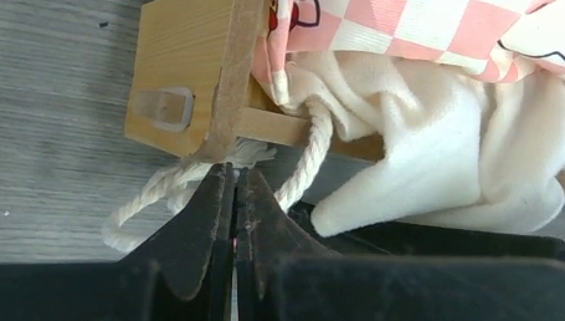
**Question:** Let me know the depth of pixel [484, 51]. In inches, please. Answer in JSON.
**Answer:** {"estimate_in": 6.2}

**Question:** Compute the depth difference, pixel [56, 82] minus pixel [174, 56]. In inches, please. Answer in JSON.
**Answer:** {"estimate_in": 1.5}

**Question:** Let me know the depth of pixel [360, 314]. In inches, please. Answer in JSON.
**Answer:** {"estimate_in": 1.3}

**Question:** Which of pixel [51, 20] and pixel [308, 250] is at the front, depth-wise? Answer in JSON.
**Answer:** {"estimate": "pixel [308, 250]"}

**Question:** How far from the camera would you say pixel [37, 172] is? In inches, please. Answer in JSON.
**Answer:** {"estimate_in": 8.9}

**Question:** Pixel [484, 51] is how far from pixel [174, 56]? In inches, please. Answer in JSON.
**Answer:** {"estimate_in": 4.0}

